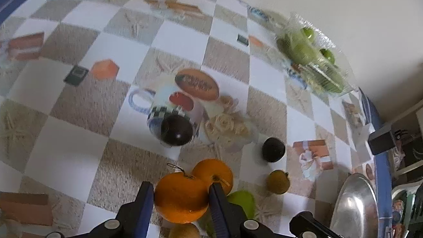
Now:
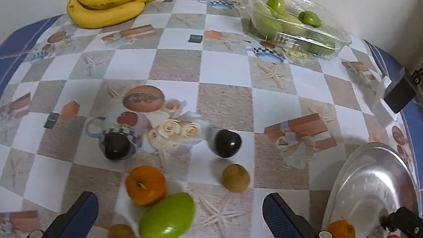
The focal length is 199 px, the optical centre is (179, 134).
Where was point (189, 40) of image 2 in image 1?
[237, 39]
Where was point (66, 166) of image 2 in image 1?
[100, 141]
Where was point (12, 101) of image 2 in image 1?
[13, 37]
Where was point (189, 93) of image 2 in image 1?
[240, 93]
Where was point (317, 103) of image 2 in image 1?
[325, 131]
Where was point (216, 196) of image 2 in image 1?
[260, 195]
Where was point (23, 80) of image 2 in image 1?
[33, 15]
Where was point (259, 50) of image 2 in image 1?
[291, 71]
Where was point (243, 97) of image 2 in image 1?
[281, 111]
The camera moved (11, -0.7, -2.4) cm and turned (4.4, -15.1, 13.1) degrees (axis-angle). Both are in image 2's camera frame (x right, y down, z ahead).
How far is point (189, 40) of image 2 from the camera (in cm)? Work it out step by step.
In image 1: (237, 39)
Lens distortion: too large to triangulate
Depth ≈ 28.1 cm
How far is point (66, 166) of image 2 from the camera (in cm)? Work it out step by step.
In image 1: (100, 141)
Lens distortion: too large to triangulate
Depth ≈ 20.2 cm
